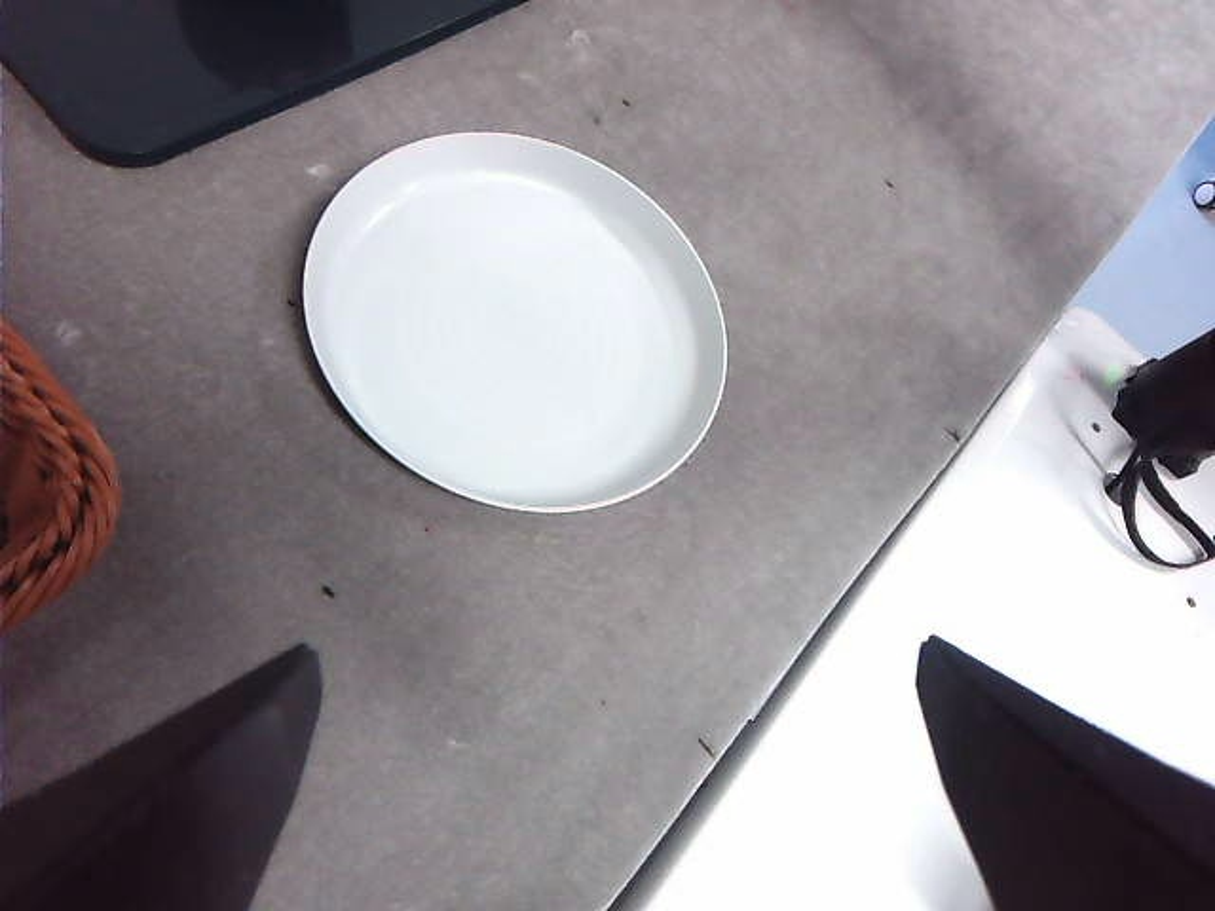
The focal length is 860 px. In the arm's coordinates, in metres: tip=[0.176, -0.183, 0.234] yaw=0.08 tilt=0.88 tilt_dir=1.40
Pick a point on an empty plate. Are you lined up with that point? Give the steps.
Empty plate: at (515, 316)
Spot straight below the gripper: (451, 814)
Error right in the image ~ 0.008 m
Error up in the image ~ 0.207 m
Image right, in the arm's axes = (cos(yaw), sin(yaw)) = (cos(0.08), sin(0.08)) = (0.997, 0.080)
Image up, in the arm's axes = (-sin(yaw), cos(yaw)) = (-0.080, 0.997)
Move = error right * image right + error up * image up = 0.008 * (0.997, 0.080) + 0.207 * (-0.080, 0.997) = (-0.009, 0.207) m
New position = tip + move = (0.176, -0.183) + (-0.009, 0.207) = (0.167, 0.024) m
Distance to move = sqrt((-0.009)**2 + 0.207**2) = 0.207 m
Lined up (within 0.02 m)? 0.207 >= 0.02, so no
